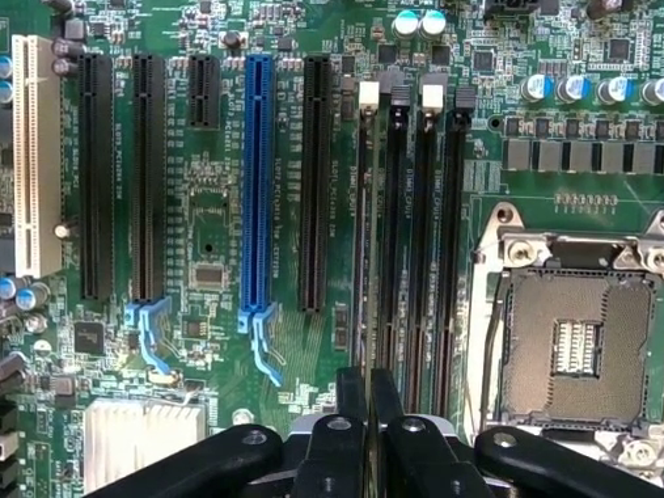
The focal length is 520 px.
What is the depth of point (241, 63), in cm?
18.8
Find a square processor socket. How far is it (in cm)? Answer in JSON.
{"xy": [576, 324], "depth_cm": 18.5}
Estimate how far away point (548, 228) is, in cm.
18.4
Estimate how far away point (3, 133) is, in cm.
19.4
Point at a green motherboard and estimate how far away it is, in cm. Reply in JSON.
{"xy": [174, 0], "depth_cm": 18.8}
